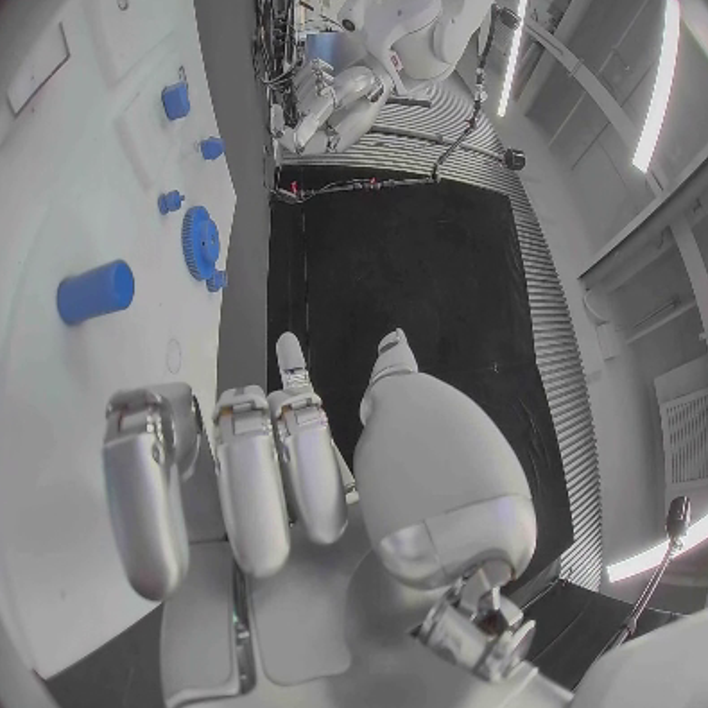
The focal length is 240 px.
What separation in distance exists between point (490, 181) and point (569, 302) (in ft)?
2.825

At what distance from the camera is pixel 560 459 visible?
3.133ft

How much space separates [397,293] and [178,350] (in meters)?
0.866

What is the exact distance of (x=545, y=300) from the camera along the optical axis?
1.202 metres

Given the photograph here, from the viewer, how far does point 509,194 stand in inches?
53.13

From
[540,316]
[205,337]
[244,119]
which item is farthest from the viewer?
[540,316]

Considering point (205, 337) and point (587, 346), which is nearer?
point (205, 337)

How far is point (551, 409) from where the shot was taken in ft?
3.421

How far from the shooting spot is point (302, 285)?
89.4cm

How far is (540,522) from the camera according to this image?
864mm

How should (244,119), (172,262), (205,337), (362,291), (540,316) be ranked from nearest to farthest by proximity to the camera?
(172,262) < (205,337) < (244,119) < (362,291) < (540,316)

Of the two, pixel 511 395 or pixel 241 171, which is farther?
pixel 511 395

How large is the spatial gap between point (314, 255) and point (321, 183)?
26.3cm

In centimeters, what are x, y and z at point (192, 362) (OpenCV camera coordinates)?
(-15.6, 0.6, 20.5)

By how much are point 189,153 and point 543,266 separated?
181.9 cm

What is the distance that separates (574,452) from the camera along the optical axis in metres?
1.008

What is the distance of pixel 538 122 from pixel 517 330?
2.743m

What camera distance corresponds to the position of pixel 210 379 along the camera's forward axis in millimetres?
243

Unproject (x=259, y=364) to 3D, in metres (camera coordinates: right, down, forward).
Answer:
(-0.196, 0.017, 0.479)

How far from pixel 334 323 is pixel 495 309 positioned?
784 mm

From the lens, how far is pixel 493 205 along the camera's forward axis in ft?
3.691

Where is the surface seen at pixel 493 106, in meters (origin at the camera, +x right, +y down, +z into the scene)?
(1.486, -2.192, 1.846)

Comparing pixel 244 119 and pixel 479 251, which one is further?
pixel 479 251
